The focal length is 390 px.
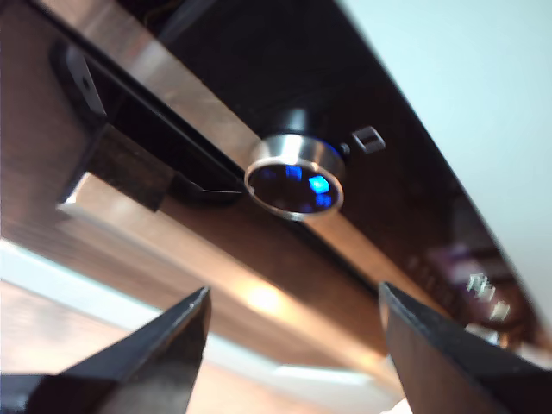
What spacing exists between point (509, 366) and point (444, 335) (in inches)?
0.65

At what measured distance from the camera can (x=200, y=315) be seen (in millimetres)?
118

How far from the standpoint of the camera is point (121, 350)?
8.9cm

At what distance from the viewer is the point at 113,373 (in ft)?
0.26

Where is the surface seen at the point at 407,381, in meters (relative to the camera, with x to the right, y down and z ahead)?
(0.034, 0.046, 0.109)

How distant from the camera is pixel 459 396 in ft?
0.27

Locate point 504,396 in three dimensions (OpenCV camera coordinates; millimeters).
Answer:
(38, 32, 68)

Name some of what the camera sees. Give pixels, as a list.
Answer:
- switch (293, 178)

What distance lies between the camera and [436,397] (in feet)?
0.30

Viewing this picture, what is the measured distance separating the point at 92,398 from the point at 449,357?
2.80 inches

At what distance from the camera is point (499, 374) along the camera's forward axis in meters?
0.07

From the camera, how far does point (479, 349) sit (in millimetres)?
87

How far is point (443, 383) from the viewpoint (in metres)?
0.09
